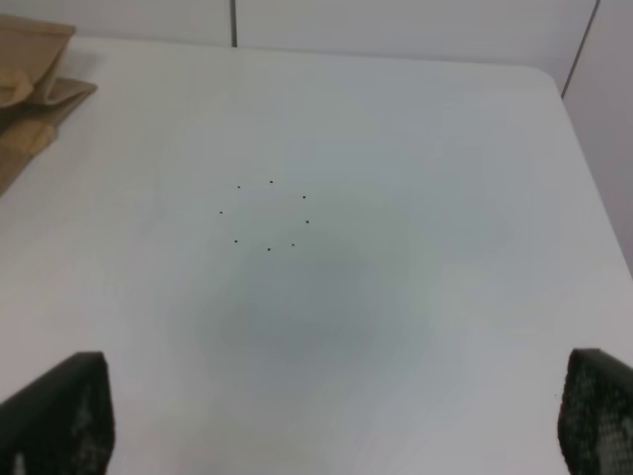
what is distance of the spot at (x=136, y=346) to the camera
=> I'd estimate 0.437 metres.
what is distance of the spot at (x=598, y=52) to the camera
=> I'd estimate 0.731 metres.
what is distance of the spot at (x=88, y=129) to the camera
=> I'd estimate 0.600 metres.
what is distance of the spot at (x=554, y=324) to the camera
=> I'd estimate 0.470 metres.
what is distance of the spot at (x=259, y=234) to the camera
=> I'd estimate 0.517 metres.
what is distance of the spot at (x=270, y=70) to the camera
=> I'd estimate 0.693 metres.
